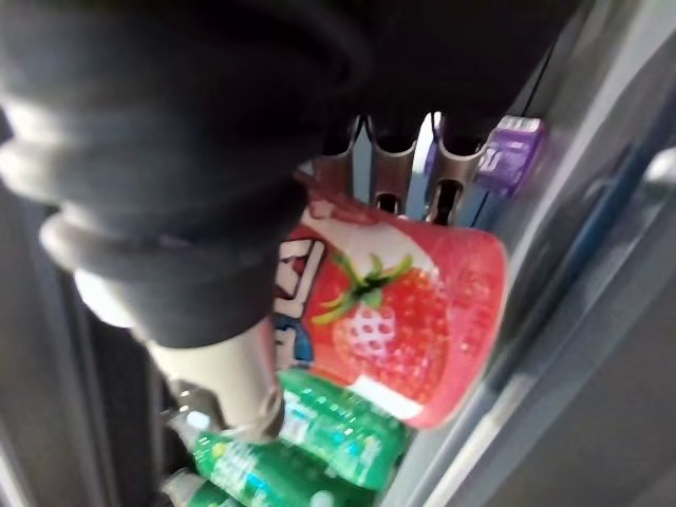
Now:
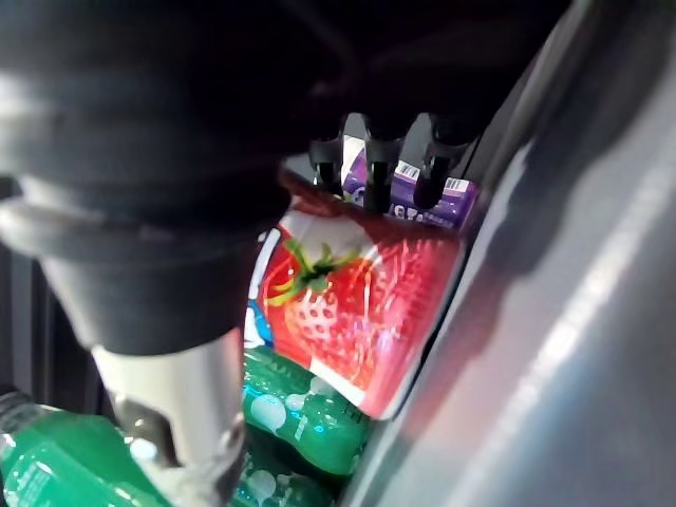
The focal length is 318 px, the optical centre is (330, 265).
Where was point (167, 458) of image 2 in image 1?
on the gripper
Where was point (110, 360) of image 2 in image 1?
on the gripper
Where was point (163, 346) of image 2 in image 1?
on the gripper
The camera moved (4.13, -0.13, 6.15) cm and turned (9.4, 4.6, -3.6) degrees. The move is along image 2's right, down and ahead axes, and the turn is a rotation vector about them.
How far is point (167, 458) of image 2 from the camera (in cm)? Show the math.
Same point in image 1: it moves with the camera, so can't triangulate
Depth ≈ 7.5 cm
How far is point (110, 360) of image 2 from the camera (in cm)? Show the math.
Same point in image 1: it moves with the camera, so can't triangulate
Depth ≈ 6.5 cm
